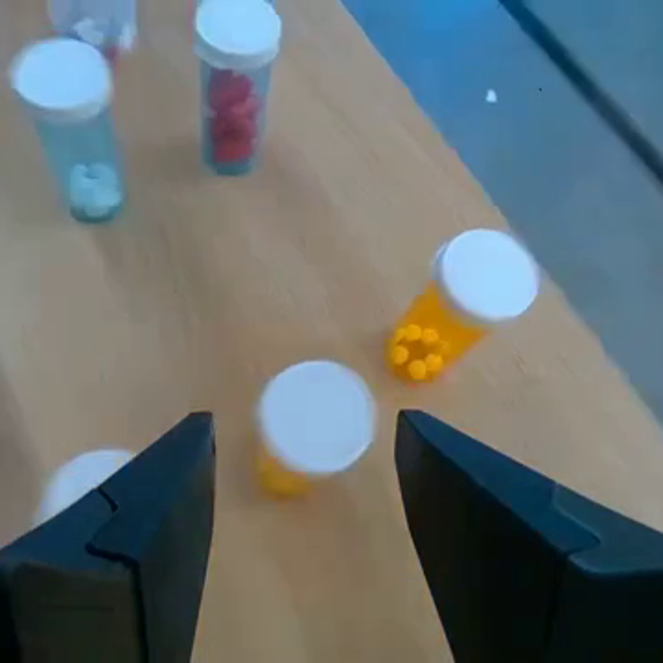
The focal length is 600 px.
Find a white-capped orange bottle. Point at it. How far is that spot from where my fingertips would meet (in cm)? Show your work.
Where the fingertips would meet: at (316, 434), depth ≈ 10.9 cm
White-capped orange bottle: at (306, 428), depth ≈ 13.4 cm
Forward = object depth − fingertip depth = 13.4 − 10.9 = 2.5 cm
Right of the fingertips ≈ 0.0 cm
Down from the fingertips ≈ 0.3 cm
Total distance = √(forward² + right² + down²) = √(2.5² + 0.0² + 0.3²) = 2.5 cm
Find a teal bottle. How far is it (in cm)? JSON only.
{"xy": [70, 126], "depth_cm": 16.9}
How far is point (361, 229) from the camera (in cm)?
22.7
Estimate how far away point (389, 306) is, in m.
0.22
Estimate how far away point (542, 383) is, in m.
0.21
